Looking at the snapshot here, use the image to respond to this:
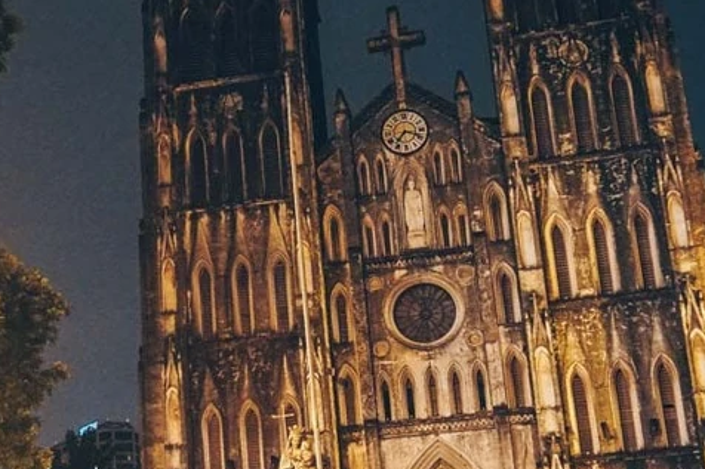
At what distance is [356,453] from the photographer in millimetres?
37700

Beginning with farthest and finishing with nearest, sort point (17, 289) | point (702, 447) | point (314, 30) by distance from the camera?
point (314, 30) → point (702, 447) → point (17, 289)

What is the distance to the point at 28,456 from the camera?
25237 millimetres

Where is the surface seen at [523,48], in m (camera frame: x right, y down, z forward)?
(5.25, -5.76, 40.52)

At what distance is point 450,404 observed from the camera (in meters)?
38.0

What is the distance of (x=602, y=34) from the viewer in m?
40.4

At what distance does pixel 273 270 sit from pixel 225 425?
16.2 ft

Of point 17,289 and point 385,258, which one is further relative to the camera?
point 385,258

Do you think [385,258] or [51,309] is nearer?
[51,309]

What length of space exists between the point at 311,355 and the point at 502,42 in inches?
451

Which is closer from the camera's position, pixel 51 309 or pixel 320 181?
pixel 51 309

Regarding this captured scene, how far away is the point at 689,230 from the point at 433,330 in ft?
25.8

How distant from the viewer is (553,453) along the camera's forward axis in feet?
118

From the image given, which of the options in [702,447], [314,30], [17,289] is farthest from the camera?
[314,30]

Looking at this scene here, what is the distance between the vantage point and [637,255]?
1506 inches

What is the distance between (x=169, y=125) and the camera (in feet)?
133

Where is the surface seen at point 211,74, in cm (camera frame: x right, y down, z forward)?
(-460, -520, 4168)

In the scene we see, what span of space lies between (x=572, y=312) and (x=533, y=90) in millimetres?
7039

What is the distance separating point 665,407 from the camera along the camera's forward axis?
122 feet

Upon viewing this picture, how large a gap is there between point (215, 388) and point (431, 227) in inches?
324

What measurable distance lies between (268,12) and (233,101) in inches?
132

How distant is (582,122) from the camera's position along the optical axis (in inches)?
1565

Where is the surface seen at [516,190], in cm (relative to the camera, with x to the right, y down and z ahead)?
(479, -130, 3843)
